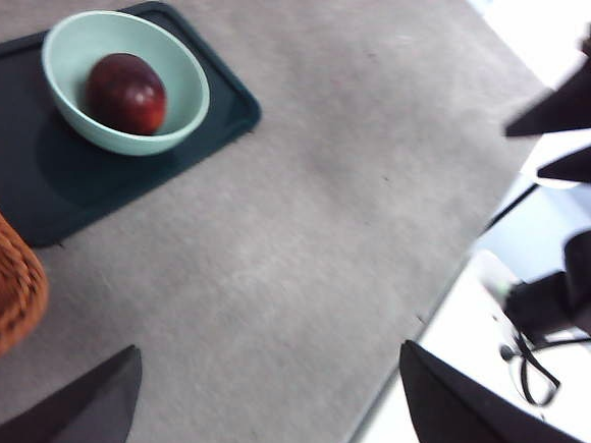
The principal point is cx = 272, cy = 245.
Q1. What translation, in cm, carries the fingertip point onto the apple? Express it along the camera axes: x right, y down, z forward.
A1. [-11.2, -14.6, 22.7]

